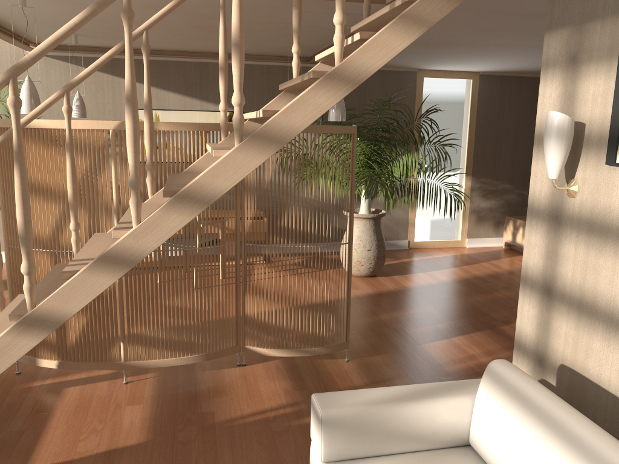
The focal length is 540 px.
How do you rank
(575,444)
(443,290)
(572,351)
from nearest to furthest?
1. (575,444)
2. (572,351)
3. (443,290)

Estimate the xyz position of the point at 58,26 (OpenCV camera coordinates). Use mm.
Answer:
(-2261, -1853, 4825)

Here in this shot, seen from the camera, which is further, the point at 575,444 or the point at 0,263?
the point at 0,263

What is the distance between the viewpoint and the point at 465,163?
741cm

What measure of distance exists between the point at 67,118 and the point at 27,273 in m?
1.12

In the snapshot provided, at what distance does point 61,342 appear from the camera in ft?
11.0

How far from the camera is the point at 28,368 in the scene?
11.8 ft

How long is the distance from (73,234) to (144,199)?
17.7 inches

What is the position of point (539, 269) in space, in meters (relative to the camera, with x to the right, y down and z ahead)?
(1.06, 0.17, 2.48)

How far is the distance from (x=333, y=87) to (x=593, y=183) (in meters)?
1.12

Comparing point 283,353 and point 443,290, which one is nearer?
point 283,353

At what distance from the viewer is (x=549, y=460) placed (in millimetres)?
1696

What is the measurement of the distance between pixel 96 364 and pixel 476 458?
93.5 inches

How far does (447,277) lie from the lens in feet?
19.8

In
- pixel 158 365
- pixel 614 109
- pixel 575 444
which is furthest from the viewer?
pixel 158 365

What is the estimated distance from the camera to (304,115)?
7.35 feet

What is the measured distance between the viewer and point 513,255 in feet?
23.6

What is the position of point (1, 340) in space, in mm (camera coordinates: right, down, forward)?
(-1235, 435, 2149)

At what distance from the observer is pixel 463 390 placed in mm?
2195

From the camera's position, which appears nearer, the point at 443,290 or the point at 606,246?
the point at 606,246

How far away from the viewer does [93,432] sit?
2.87 meters

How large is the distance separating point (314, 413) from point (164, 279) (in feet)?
5.29

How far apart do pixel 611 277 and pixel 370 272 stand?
12.6 ft
